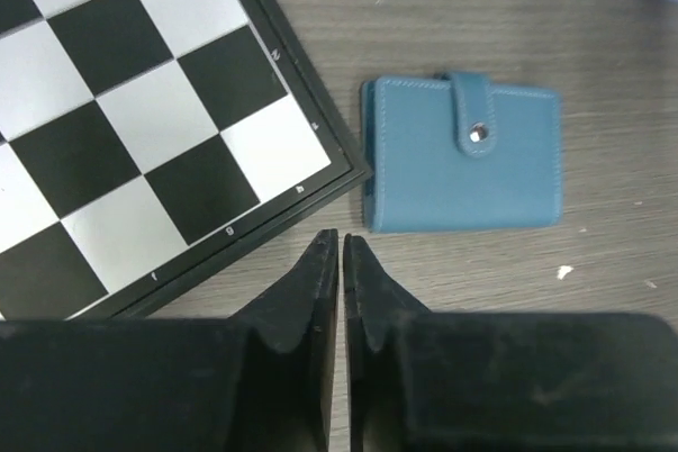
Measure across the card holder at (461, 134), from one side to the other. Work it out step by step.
True size ≈ 7.9 cm
Edges: (460, 72), (463, 229)
Size in the image = √((463 - 460)² + (229 - 72)²) = 157 px
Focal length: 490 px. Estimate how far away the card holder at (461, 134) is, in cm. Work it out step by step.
Depth = focal length · true size / size in the image = 490 · 7.9 / 157 = 24.7 cm
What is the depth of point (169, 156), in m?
0.20
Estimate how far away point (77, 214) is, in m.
0.19
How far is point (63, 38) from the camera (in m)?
0.19
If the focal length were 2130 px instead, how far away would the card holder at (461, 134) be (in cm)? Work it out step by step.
Depth = focal length · true size / size in the image = 2130 · 7.9 / 157 = 107.2 cm
